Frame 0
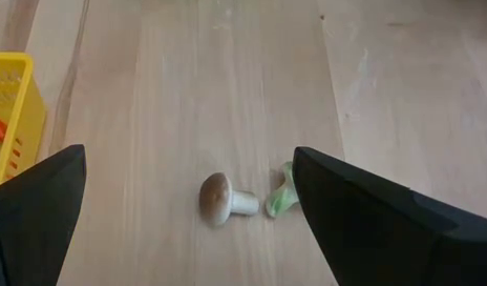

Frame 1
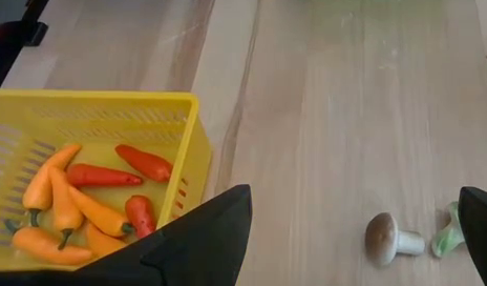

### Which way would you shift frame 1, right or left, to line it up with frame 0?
left

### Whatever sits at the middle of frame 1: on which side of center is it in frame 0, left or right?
left

